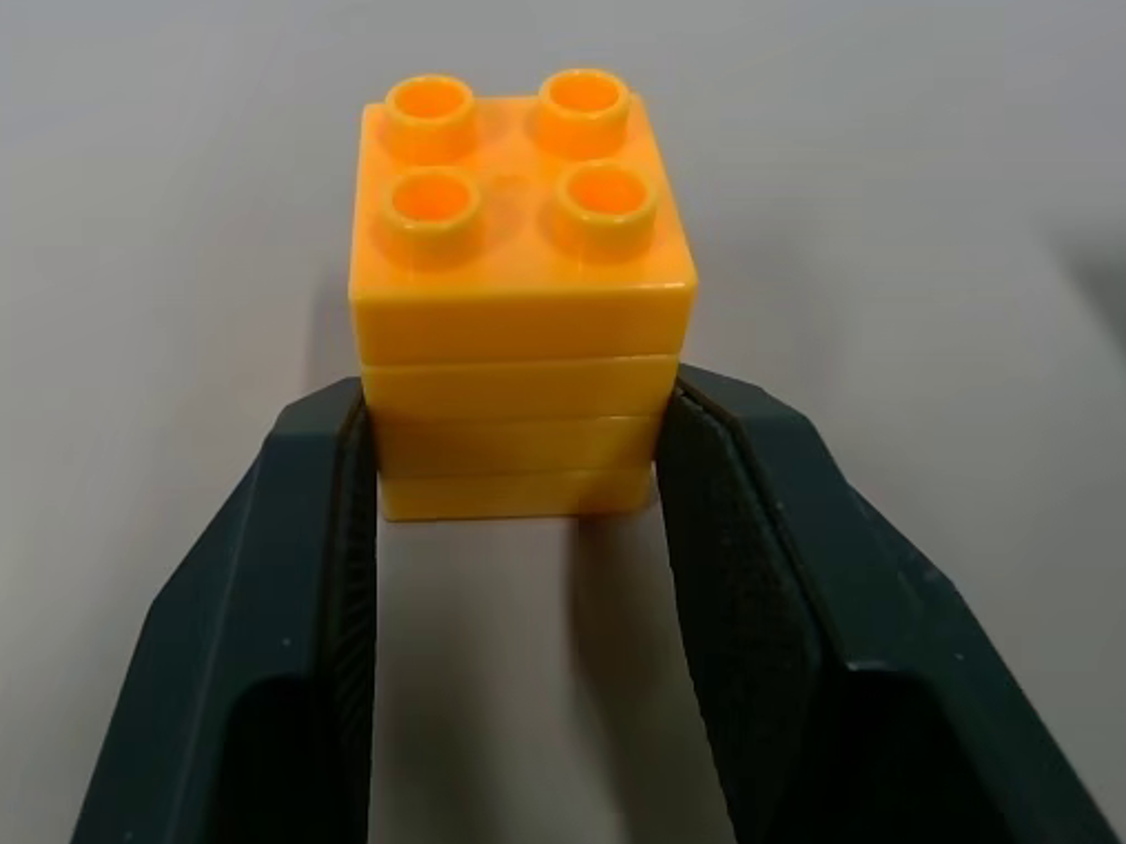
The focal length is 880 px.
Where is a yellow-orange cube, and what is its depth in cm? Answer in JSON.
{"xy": [517, 297], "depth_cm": 7.8}
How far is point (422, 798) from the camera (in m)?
0.081
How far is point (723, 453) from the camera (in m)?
0.079
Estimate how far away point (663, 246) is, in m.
0.081
